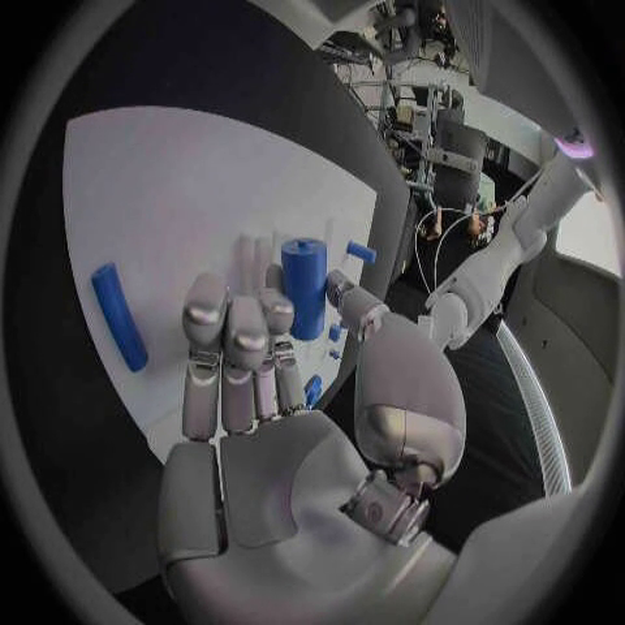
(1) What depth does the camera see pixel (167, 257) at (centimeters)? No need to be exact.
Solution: Approx. 8 centimeters.
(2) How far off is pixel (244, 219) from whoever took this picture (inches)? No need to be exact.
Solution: Approx. 5 inches.
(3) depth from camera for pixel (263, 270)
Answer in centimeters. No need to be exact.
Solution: Approx. 15 centimeters.
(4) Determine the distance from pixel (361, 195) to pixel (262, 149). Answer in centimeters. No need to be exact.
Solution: Approx. 19 centimeters.
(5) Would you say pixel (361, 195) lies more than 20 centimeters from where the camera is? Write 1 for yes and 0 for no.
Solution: 1
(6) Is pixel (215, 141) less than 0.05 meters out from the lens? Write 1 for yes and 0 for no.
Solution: 0
